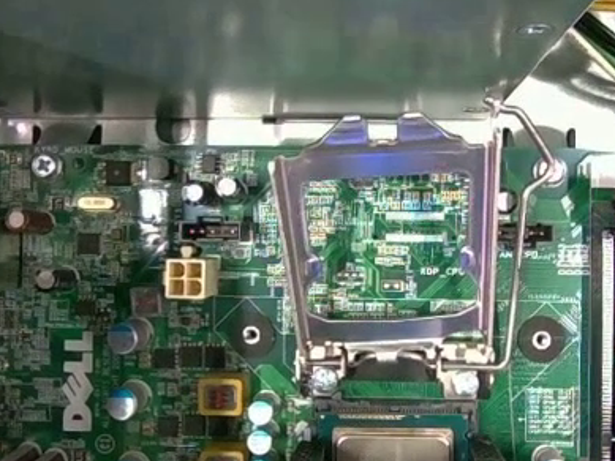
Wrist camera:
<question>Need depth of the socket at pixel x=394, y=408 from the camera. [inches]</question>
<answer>The camera is 6.2 in from the socket at pixel x=394, y=408.</answer>
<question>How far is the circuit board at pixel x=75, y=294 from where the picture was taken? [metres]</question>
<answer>The camera is 0.172 m from the circuit board at pixel x=75, y=294.</answer>
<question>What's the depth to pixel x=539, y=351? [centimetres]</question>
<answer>It's roughly 15.6 cm from the lens.</answer>
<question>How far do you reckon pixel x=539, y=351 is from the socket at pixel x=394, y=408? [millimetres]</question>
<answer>Close to 40 mm.</answer>
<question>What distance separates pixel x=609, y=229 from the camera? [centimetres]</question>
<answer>Around 15.0 cm.</answer>
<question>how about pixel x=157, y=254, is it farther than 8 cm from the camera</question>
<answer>Yes.</answer>
